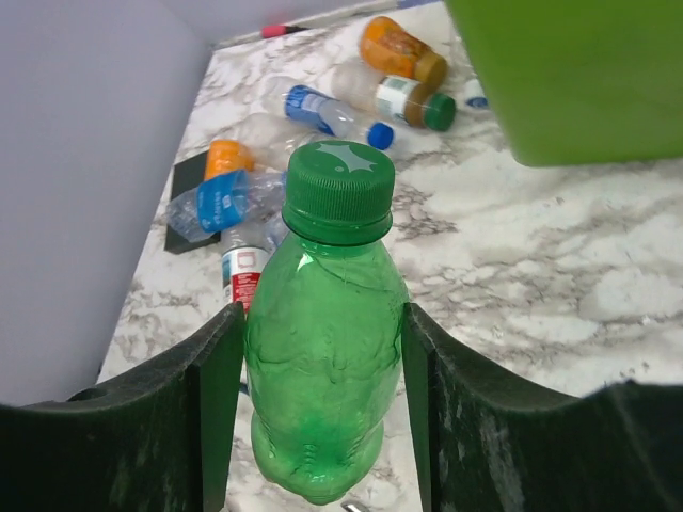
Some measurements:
The distance from the camera to point (496, 139) is 18.3 inches.
When point (115, 325) and the bottle at pixel (326, 364) are compared by camera distance, the farther is point (115, 325).
Point (84, 350) appears at a camera distance of 28.3 inches.
